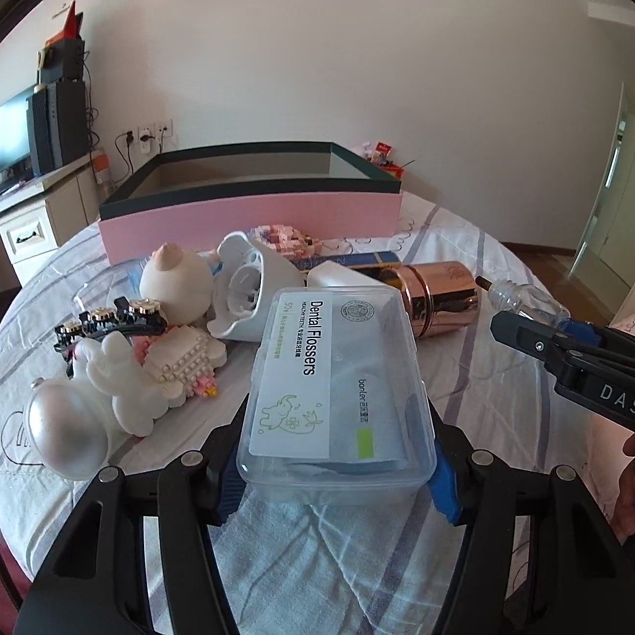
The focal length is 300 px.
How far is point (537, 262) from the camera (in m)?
2.110
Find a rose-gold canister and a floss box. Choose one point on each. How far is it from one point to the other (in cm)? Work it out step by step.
Rose-gold canister: pixel (441, 298), depth ≈ 16.3 cm
Floss box: pixel (336, 386), depth ≈ 9.7 cm
Gap in the image plane ≈ 6.9 cm
Depth gap = 16.3 - 9.7 = 6.6 cm
Distance = sqrt(gap in the image plane^2 + depth gap^2) = sqrt(6.9^2 + 6.6^2) = 9.5 cm
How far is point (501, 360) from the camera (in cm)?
17.4
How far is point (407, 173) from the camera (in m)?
1.500
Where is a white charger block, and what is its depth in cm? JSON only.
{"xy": [341, 276], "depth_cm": 16.7}
